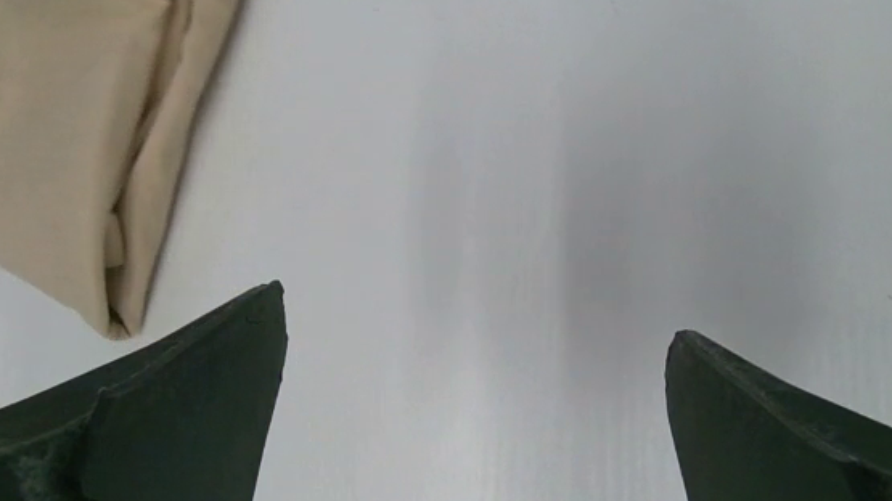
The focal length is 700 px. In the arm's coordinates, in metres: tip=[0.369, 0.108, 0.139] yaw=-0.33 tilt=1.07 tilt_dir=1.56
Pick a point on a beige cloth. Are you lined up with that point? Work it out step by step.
Beige cloth: at (47, 20)
Going straight down, the gripper lands at: (636, 340)
Error right in the picture ~ -0.321 m
Error up in the picture ~ 0.178 m
Picture right, in the arm's axes = (cos(yaw), sin(yaw)) = (cos(-0.33), sin(-0.33)) = (0.946, -0.324)
Picture up, in the arm's axes = (-sin(yaw), cos(yaw)) = (0.324, 0.946)
Move = error right * picture right + error up * picture up = -0.321 * (0.946, -0.324) + 0.178 * (0.324, 0.946) = (-0.246, 0.272) m
Target = tip + move = (0.369, 0.108) + (-0.246, 0.272) = (0.123, 0.380) m
Distance to move = sqrt((-0.246)**2 + 0.272**2) = 0.367 m
Lined up (within 0.02 m)? 0.367 >= 0.02, so no
